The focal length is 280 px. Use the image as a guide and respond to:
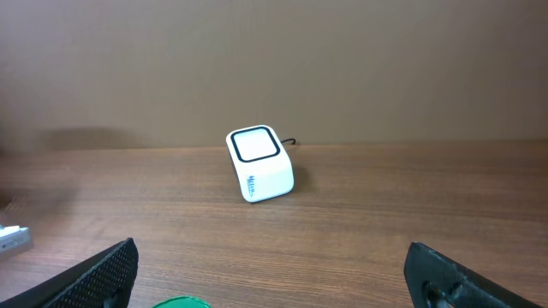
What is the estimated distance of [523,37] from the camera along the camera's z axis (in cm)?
46.2

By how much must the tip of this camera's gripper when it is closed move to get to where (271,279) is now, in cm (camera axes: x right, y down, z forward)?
(0.0, 10.7, 21.7)

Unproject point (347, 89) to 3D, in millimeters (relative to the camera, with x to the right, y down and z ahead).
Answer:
(153, -129, 561)

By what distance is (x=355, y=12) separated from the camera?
0.496 metres

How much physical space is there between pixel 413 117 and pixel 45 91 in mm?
900

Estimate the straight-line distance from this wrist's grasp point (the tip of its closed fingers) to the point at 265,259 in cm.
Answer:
26.2

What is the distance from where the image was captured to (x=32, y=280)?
13.91 inches

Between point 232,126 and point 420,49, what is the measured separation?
0.414 meters

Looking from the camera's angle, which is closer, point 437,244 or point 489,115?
point 437,244

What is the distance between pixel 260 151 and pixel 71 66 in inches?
21.94

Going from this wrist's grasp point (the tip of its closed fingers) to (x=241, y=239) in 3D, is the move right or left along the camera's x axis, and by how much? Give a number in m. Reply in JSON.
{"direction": "left", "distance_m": 0.041}

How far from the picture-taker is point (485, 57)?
0.486 m

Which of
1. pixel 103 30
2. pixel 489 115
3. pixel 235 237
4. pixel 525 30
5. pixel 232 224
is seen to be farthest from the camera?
pixel 103 30

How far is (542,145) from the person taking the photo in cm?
50.0

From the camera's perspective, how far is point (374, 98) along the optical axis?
1.833 ft

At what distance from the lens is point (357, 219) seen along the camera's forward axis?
38.5 cm

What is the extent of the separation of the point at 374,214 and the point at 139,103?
0.589m

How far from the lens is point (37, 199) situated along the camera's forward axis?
550 mm

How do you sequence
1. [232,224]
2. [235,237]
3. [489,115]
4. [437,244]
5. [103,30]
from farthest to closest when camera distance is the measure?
[103,30] > [489,115] > [232,224] > [235,237] > [437,244]

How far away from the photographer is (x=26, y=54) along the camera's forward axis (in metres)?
0.684

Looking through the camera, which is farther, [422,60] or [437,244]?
[422,60]

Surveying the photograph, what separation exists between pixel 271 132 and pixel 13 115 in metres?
0.792

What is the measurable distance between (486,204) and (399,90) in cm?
25.6

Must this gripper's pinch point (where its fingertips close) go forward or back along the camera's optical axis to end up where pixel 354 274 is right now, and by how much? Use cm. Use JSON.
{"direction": "forward", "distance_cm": 20.9}

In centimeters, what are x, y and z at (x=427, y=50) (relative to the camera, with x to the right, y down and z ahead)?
(28.4, -18.7, 50.0)

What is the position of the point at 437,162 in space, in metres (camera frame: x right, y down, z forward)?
(0.298, 0.016, 0.493)

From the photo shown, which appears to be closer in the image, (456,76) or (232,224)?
(232,224)
